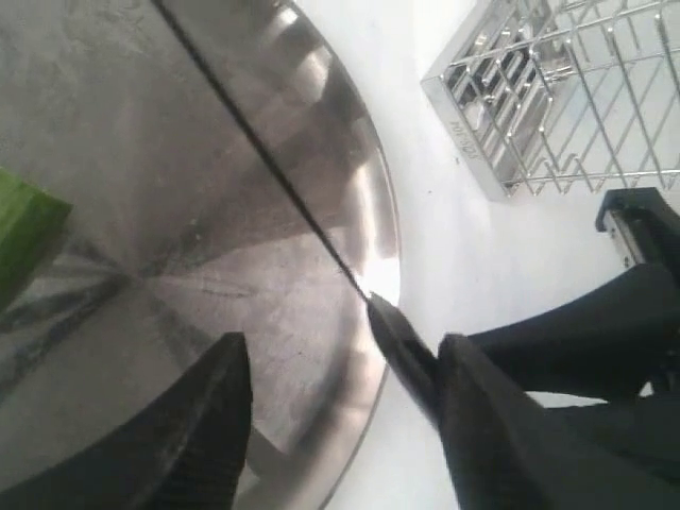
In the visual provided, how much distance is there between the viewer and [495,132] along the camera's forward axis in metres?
0.351

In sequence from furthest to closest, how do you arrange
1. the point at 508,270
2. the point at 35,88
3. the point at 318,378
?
the point at 508,270, the point at 318,378, the point at 35,88

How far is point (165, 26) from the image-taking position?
0.207 meters

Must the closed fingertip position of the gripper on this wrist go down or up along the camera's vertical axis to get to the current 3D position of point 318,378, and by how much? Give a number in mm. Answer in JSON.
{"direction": "down", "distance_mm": 37}

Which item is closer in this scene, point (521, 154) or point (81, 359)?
point (81, 359)

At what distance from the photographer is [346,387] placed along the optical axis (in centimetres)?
25.6

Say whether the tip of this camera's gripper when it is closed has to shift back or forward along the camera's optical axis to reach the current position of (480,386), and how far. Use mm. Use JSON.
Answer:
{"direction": "back", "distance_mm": 28}

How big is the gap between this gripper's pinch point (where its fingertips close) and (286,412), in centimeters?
12.6

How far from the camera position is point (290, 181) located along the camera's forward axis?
24.3 centimetres

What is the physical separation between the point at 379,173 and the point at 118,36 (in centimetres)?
13.9

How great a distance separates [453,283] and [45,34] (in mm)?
245

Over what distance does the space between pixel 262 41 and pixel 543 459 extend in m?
0.212

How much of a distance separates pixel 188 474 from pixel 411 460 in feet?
0.786

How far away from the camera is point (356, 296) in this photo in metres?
0.266

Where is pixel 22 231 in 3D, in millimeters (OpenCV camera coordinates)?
(-93, 0, 156)

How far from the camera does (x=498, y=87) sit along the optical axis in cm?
36.4

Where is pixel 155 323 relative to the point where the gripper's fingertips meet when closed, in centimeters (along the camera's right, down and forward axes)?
(-7.0, 0.2, 7.7)

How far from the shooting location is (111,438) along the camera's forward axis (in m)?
0.076

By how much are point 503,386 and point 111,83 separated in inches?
6.70

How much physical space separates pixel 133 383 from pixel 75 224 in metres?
0.060

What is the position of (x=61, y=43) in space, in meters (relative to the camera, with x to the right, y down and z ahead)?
(-0.095, -0.065, 0.182)

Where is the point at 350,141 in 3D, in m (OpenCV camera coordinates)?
(0.006, -0.046, 0.267)

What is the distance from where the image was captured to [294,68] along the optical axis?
0.248 m

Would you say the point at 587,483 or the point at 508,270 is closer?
the point at 587,483

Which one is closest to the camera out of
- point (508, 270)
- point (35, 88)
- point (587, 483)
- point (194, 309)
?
point (587, 483)

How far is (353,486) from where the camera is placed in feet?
0.850

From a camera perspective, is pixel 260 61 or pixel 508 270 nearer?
pixel 260 61
